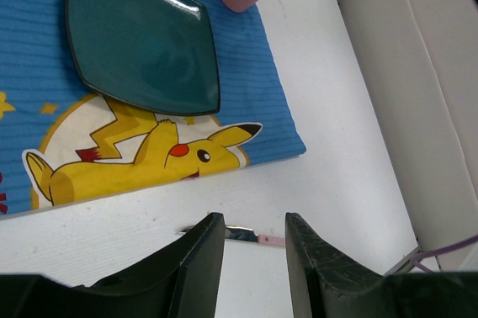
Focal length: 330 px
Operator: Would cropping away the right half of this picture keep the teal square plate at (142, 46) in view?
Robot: Yes
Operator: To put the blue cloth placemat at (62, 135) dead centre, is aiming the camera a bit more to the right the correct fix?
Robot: No
